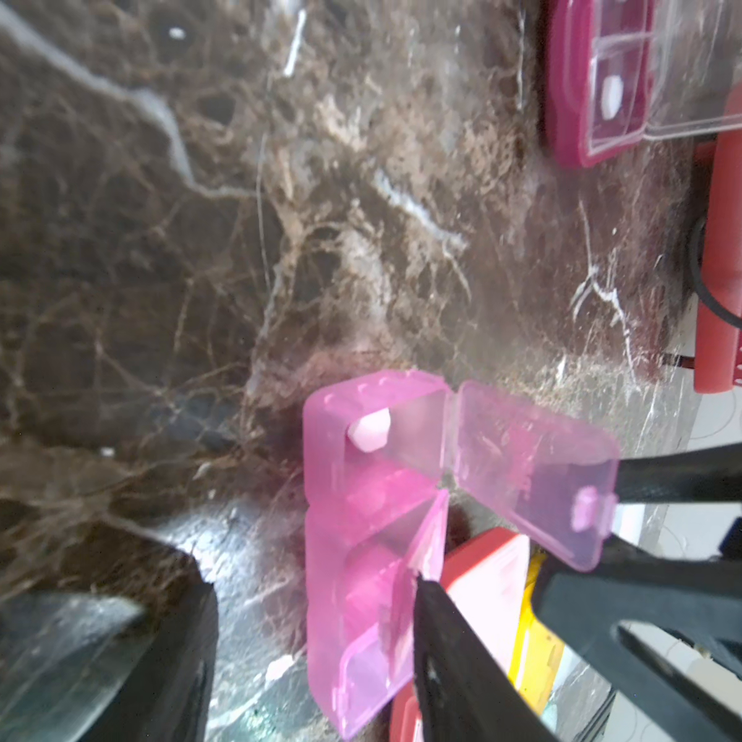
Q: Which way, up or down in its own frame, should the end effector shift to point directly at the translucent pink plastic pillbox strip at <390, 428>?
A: up
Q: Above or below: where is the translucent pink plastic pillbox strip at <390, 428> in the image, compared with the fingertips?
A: above
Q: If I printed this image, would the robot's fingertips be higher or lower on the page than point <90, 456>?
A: lower
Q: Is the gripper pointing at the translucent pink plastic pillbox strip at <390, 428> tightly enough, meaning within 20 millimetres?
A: no
